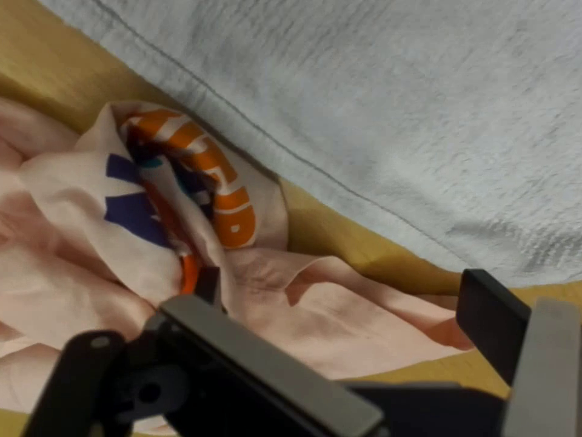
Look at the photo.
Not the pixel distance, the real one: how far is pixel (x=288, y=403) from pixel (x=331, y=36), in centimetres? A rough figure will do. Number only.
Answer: 15
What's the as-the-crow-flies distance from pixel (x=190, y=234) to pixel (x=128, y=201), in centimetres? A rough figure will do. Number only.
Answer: 3
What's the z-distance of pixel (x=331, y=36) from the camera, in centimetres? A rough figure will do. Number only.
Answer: 19
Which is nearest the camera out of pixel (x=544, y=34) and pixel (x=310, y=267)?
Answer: pixel (x=544, y=34)
